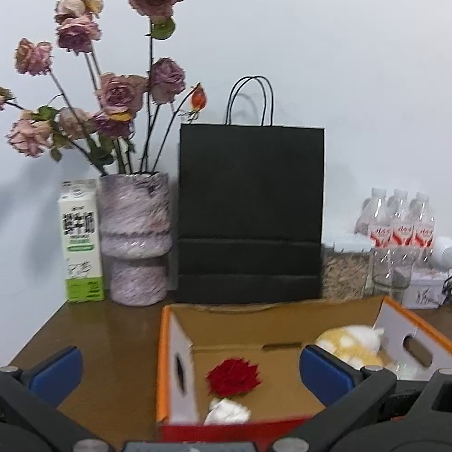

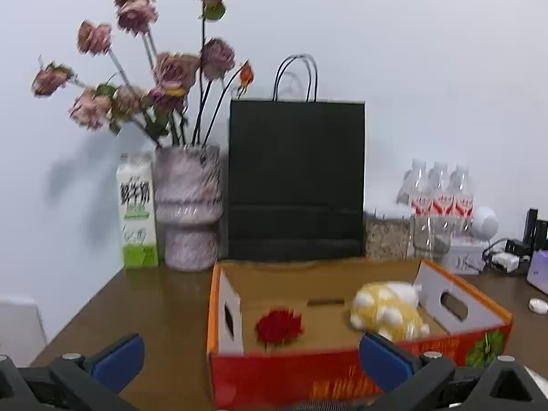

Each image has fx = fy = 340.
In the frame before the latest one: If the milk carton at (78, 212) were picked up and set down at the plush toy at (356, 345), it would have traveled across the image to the right.
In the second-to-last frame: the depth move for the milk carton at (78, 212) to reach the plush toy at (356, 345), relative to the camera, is closer
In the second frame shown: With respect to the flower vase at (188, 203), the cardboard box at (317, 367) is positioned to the right in the frame.
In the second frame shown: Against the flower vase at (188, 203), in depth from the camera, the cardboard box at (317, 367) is closer.
